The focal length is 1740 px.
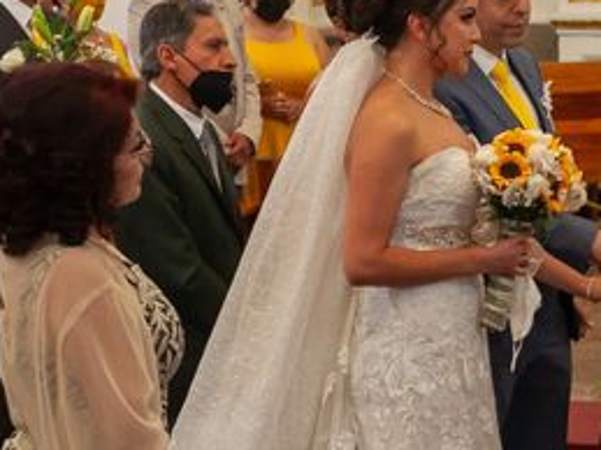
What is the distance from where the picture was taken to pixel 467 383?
396 cm

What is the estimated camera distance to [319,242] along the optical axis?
13.3ft

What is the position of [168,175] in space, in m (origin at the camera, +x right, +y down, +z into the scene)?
(-0.34, -0.13, 4.51)

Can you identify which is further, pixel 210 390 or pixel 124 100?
pixel 210 390

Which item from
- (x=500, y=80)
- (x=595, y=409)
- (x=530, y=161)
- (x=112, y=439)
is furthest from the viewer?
(x=595, y=409)

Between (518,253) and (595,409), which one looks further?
(595,409)

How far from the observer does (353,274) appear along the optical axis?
3.86m

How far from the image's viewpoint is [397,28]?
3927 millimetres

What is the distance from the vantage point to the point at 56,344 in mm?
2800

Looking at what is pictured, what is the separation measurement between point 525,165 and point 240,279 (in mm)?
818

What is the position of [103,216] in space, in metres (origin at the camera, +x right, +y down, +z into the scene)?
(-0.32, -0.01, 2.88)

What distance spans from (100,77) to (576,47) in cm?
902

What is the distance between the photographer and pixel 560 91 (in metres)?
9.66

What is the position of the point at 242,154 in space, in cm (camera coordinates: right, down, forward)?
(-21, -26, 641)

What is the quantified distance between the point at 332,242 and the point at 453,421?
0.49 meters

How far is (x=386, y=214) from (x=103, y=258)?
1.11 m

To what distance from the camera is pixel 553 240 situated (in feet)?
14.4

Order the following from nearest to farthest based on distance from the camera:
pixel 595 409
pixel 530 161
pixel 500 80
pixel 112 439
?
pixel 112 439 → pixel 530 161 → pixel 500 80 → pixel 595 409

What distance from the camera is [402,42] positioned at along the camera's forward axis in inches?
155

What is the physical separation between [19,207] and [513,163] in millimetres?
1323

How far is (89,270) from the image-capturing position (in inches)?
110

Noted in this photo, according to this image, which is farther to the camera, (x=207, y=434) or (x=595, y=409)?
(x=595, y=409)

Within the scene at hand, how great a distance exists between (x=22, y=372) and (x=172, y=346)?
29cm
